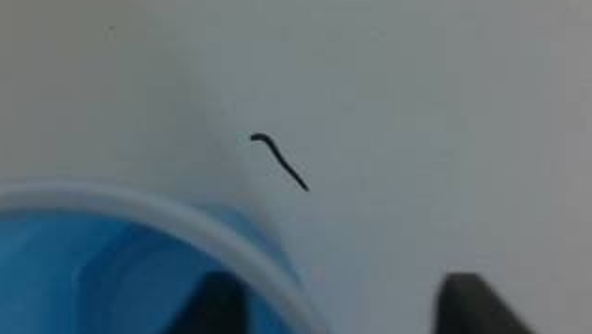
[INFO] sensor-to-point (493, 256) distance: 7.0 in.
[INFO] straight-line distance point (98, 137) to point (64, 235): 0.9 in.
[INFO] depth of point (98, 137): 7.2 in.
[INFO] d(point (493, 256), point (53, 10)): 4.2 in.
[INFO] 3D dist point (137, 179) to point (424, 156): 2.4 in.
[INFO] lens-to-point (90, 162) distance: 7.2 in.
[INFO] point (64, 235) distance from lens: 7.1 in.
